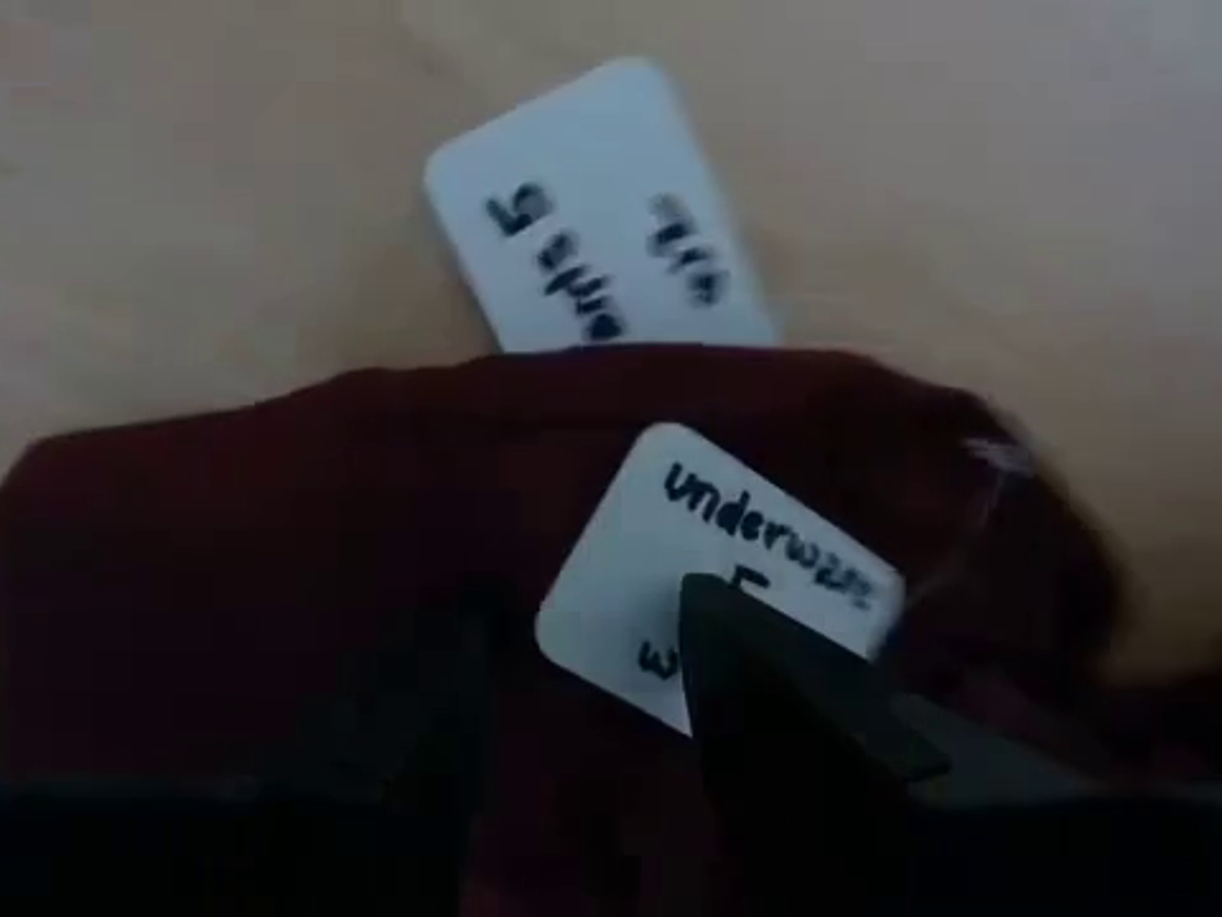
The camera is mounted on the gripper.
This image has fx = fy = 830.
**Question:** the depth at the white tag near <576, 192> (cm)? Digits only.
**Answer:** 11.3

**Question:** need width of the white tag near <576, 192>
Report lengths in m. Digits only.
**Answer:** 0.036

